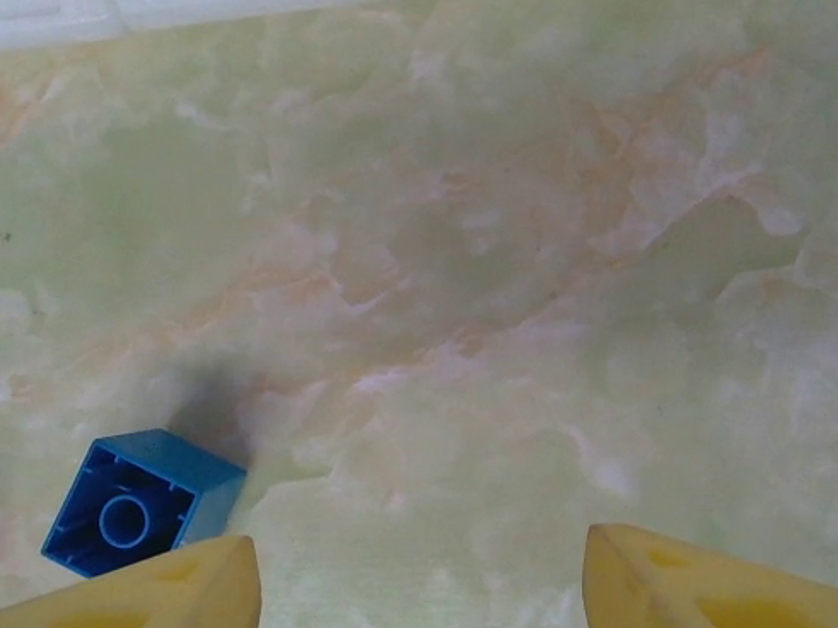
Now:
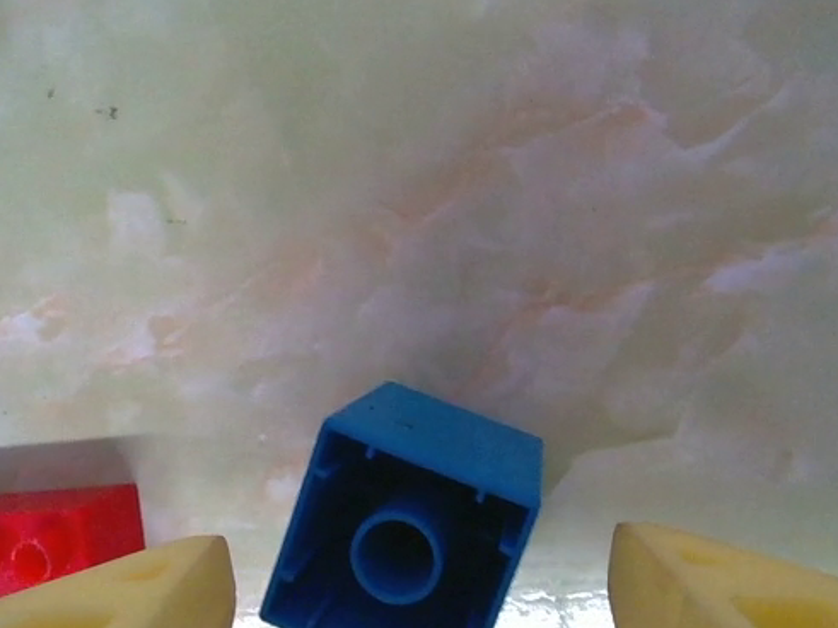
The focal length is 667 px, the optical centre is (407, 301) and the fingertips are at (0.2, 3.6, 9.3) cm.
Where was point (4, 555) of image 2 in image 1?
out of view
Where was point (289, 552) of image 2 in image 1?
[63, 515]
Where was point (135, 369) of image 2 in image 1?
out of view
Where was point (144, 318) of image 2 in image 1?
[6, 374]
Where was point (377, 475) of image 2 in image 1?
[121, 474]
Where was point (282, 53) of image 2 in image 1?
[123, 215]
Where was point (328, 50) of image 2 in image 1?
[152, 218]
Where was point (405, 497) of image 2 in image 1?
[134, 487]
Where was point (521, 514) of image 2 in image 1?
[190, 498]
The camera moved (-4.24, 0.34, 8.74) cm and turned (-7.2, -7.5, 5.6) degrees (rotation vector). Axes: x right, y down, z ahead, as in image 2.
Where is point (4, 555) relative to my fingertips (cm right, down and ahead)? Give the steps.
Same point in image 1: out of view, so can't triangulate
Depth: about 13.1 cm
Right of the camera = (x - centre x) * depth / focal length = (4 - 407) * 13.1 / 667 = -7.9 cm
Down from the camera = (y - centre y) * depth / focal length = (555 - 301) * 13.1 / 667 = 5.0 cm
From the fingertips = (right, down, depth) - fingertips = (-7.9, 5.0, 13.1) - (0.2, 3.6, 9.3) = (-8.1, 1.4, 3.8) cm
Between the fingers? no
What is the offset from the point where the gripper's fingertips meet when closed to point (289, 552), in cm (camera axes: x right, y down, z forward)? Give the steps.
Same point in image 1: (63, 515)
Lens distortion: small
With the camera's turn undone = (63, 515) rotated by (7.2, 7.5, -5.6) degrees = (192, 442)
Parallax in y = 442 - 552 = -110 px
Pixels from centre = 442 - 301 = 141 px
Depth = (focal length * move down - pixels from centre * move ahead) / parallax = (667 * 0.34 - 141 * 8.74) / (-110) = (226.78 - 1232.34) / (-110) = -1005.56 / (-110) = 9.1 cm
Right of the camera = (x - centre x) * depth / focal length = (289 - 407) * 9.1 / 667 = -1.6 cm
Down from the camera = (y - centre y) * depth / focal length = (552 - 301) * 9.1 / 667 = 3.4 cm
From the fingertips = (right, down, depth) - fingertips = (-1.6, 3.4, 9.1) - (0.2, 3.6, 9.3) = (-1.8, -0.2, -0.2) cm
Between the fingers? yes
